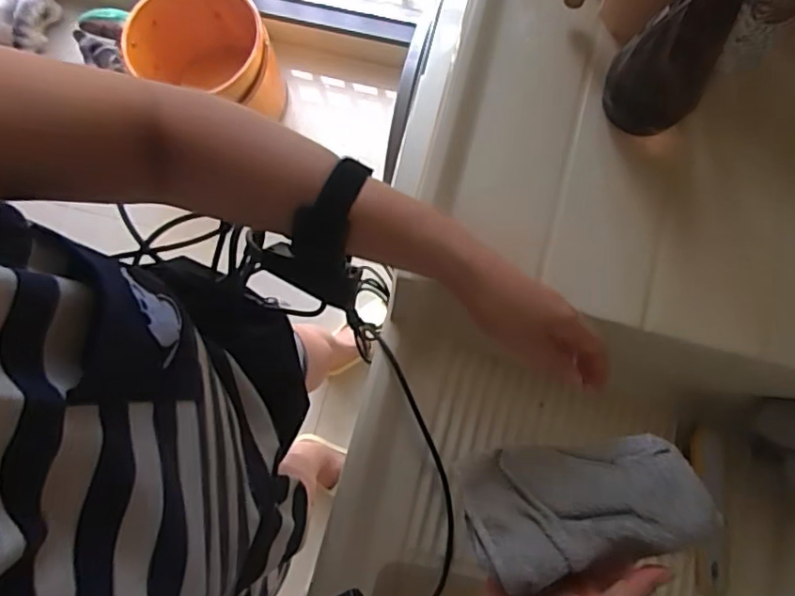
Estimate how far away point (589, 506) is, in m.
0.394
